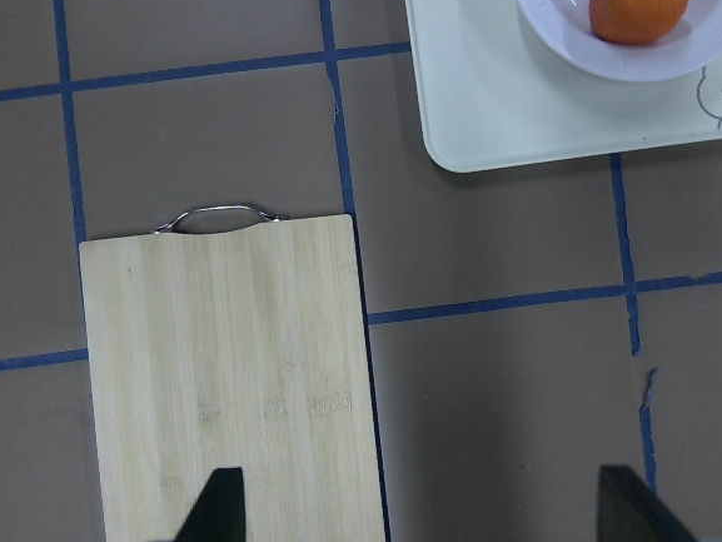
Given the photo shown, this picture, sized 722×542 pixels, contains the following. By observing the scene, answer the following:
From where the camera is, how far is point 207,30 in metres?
0.523

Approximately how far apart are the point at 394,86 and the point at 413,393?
0.273m

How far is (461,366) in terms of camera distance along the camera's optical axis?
51.1cm

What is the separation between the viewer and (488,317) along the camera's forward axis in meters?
0.511

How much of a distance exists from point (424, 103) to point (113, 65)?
0.922 ft

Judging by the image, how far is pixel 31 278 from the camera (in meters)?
0.523

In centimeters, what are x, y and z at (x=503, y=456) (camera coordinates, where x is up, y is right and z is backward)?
(-16.3, 12.6, -50.8)

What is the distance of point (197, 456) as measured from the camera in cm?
50.3

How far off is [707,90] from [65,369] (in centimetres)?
62.4

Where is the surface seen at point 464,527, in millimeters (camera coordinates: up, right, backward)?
(-226, 92, -509)

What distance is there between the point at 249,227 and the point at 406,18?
0.233 m

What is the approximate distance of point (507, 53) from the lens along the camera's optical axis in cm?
51.5

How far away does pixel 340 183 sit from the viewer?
1.698ft

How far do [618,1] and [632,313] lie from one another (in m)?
0.257

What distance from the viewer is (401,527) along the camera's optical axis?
20.09 inches

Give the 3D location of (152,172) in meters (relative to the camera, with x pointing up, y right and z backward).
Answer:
(0.088, -0.186, -0.522)

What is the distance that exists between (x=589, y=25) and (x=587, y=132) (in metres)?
0.094

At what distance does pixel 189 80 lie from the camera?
52.2 cm
